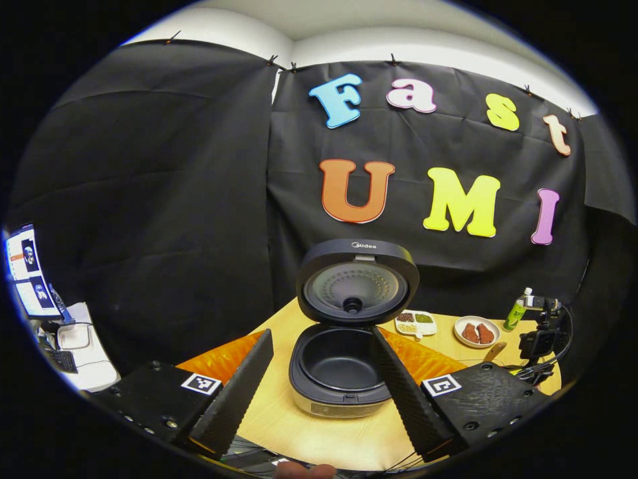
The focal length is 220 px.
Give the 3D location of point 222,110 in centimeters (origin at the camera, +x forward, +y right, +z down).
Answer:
(67.3, -41.7, -61.6)

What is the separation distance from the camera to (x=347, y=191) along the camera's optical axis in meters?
0.907

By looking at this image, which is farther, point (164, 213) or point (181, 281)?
point (181, 281)

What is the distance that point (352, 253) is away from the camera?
0.999ft

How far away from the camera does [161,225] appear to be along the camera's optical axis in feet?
1.969

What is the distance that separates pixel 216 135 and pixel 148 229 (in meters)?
0.488

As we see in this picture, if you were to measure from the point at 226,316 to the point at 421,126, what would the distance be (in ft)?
4.281

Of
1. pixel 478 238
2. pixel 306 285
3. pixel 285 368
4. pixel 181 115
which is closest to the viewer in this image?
pixel 306 285

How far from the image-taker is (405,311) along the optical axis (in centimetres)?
70.6

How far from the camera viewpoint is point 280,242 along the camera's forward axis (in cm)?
102.4

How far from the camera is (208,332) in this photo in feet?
2.560

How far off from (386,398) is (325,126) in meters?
1.118

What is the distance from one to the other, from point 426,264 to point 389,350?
812 mm

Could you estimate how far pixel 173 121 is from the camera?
519 millimetres

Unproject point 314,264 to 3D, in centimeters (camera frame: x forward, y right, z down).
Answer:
(32.6, -0.8, 4.4)

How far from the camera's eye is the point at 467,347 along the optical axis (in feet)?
1.511

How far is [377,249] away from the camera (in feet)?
0.995

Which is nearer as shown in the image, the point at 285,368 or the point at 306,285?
the point at 306,285

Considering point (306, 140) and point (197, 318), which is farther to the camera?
point (306, 140)

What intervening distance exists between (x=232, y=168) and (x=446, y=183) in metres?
0.894

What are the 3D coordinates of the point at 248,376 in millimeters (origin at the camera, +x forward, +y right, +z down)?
(89, -40, 85)

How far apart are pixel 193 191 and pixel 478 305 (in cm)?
131.8

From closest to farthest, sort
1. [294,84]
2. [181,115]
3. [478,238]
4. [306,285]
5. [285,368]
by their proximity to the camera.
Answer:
1. [306,285]
2. [285,368]
3. [181,115]
4. [478,238]
5. [294,84]
